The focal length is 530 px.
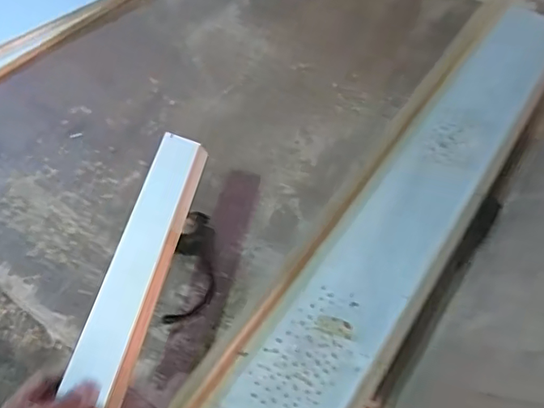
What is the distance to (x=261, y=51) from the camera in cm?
105.2

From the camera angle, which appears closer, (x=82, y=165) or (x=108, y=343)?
(x=108, y=343)

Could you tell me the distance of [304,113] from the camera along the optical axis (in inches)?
37.83

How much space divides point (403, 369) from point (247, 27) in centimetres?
73.6

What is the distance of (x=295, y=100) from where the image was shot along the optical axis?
3.223 feet

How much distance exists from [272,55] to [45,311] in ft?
2.106

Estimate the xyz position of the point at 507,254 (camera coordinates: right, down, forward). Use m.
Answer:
(0.331, 0.072, 0.774)

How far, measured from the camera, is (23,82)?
37.09 inches

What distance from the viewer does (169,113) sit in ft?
3.088

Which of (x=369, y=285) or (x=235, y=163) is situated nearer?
(x=369, y=285)

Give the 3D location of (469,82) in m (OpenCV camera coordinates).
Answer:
(0.369, -0.228, 1.031)

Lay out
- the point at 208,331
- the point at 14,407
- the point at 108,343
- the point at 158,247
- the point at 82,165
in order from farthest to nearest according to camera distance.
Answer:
1. the point at 82,165
2. the point at 208,331
3. the point at 158,247
4. the point at 108,343
5. the point at 14,407

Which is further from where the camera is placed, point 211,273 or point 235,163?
point 235,163

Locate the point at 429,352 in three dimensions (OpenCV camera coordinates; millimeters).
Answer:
(199, 191, 690)

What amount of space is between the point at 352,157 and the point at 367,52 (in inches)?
12.31

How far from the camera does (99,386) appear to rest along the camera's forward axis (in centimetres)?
52.5

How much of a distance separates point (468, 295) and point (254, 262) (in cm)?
29.7

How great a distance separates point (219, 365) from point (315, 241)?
23.2 cm

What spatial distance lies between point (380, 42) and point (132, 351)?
2.727ft

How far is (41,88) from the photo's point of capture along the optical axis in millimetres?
933

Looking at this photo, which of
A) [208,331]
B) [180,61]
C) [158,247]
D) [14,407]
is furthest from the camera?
[180,61]

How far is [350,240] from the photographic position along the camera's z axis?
0.785m

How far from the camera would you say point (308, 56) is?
1062mm
